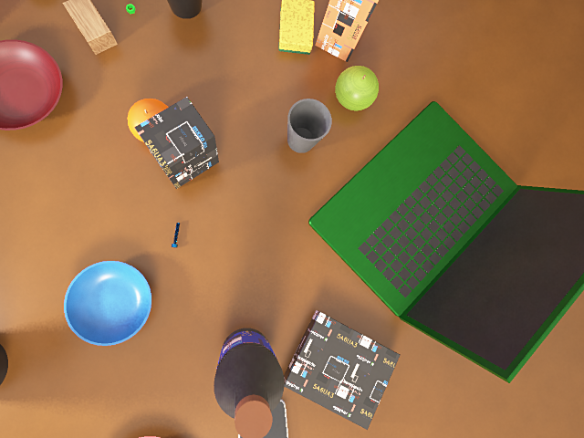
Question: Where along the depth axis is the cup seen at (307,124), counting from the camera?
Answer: 663 millimetres.

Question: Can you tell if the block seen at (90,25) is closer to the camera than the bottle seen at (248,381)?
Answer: No.

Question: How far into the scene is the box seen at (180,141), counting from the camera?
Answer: 525 millimetres.

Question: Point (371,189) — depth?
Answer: 668 millimetres.

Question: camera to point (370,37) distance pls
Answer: 725 millimetres.

